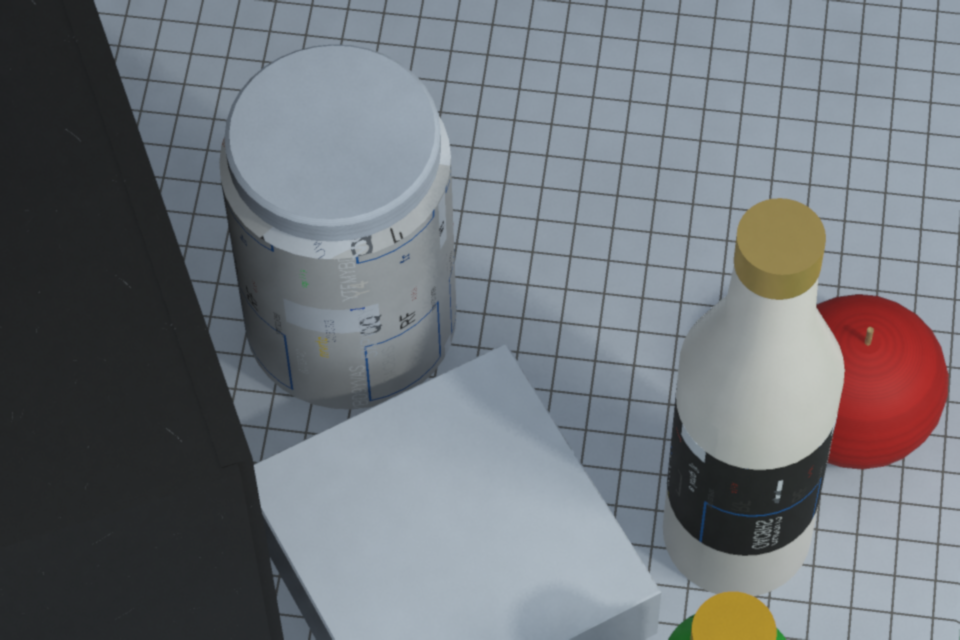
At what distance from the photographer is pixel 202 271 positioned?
49.79 inches

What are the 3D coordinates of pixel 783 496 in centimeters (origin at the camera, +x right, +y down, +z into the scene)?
(11.3, 6.6, 111.2)

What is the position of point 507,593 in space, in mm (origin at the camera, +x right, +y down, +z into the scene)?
(11, 105, 1145)

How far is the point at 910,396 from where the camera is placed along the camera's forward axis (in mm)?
1168

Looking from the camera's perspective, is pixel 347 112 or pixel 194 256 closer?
pixel 347 112

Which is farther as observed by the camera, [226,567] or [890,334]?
[890,334]

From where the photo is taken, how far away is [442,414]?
1184 millimetres

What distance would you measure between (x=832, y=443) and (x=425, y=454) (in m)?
0.16

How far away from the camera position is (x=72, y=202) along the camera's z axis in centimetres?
94.9

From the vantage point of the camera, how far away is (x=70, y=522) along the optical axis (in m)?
0.89

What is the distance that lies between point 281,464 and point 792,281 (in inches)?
10.32

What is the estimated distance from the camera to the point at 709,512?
1.13m

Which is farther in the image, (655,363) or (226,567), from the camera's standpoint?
(655,363)

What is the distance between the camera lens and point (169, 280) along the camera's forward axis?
93.4 centimetres

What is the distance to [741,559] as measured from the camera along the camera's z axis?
115.7 cm

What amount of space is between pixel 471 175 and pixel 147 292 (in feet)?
1.22

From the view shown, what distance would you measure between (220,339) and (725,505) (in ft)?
0.81

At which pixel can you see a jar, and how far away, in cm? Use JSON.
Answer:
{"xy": [341, 225], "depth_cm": 110.4}
